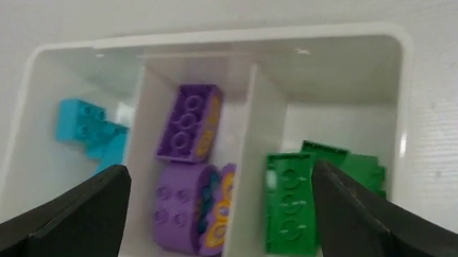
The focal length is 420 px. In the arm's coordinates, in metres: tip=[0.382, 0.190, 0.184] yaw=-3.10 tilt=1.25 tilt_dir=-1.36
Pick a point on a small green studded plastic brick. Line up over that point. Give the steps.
Small green studded plastic brick: pixel (290, 209)
Spot straight below the gripper: (330, 213)
Gap right in the image ≈ -0.017 m
Gap up in the image ≈ 0.000 m
Image right, in the arm's axes = (cos(yaw), sin(yaw)) = (cos(-3.10), sin(-3.10)) = (-0.999, -0.042)
Image up, in the arm's axes = (-sin(yaw), cos(yaw)) = (0.042, -0.999)
Move = gap right × image right + gap up × image up = -0.017 × (-0.999, -0.042) + 0.000 × (0.042, -0.999) = (0.017, 0.001) m
Target = tip + move = (0.382, 0.190) + (0.017, 0.001) = (0.399, 0.191) m
Length of the move = √(0.017² + 0.001²) = 0.017 m
Already lined up (within 0.02 m)? 0.017 < 0.02, so yes
